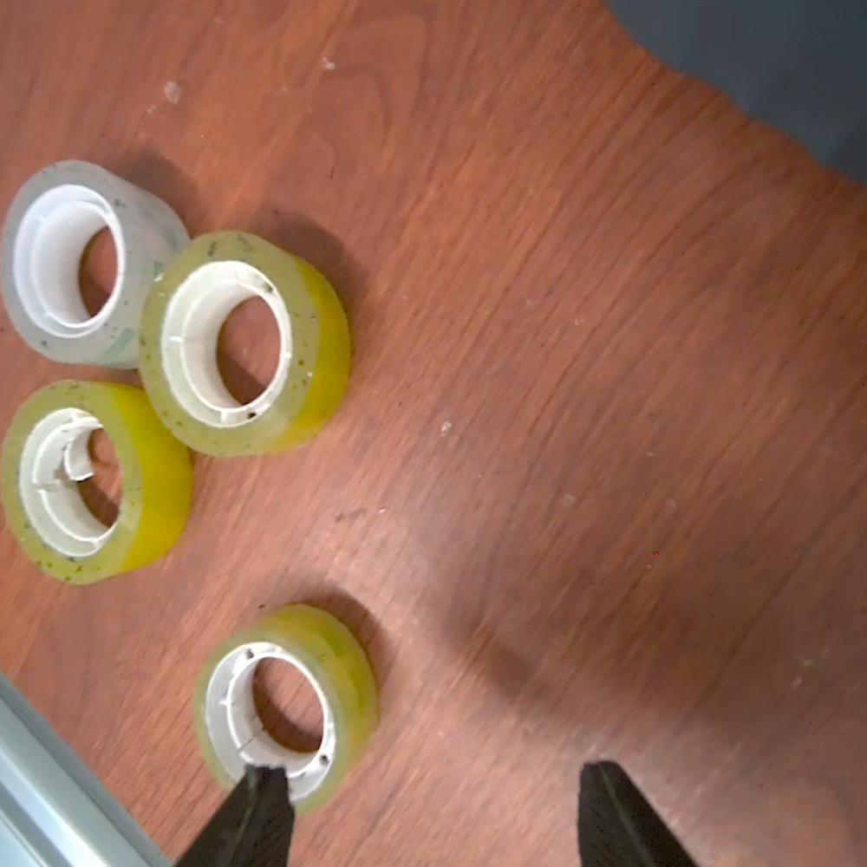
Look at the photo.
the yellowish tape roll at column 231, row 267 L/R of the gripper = left
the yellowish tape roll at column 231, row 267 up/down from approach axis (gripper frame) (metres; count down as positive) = -0.068
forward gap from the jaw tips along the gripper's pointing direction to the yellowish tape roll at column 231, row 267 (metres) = 0.076
